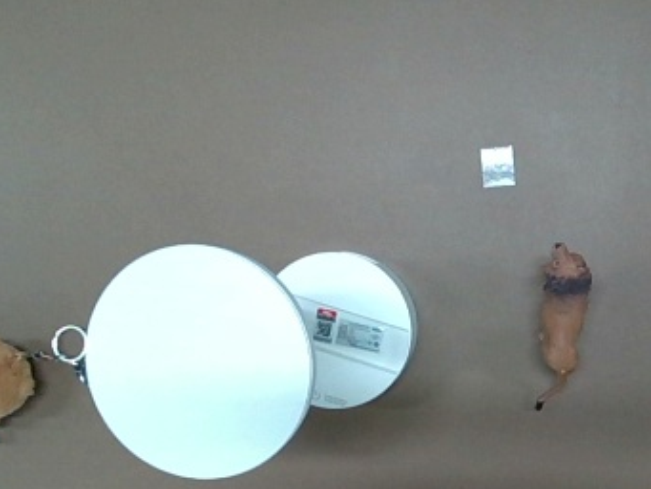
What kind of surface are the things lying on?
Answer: A plain, brownish-grey flat surface
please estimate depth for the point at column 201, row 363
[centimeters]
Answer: 37.2
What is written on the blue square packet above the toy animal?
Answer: The packet is silvery white, not blue, and no writing on it can be made out.
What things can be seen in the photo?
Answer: Two round white discs, a toy lion, a small silvery packet, and a furry brown item with a metal ring
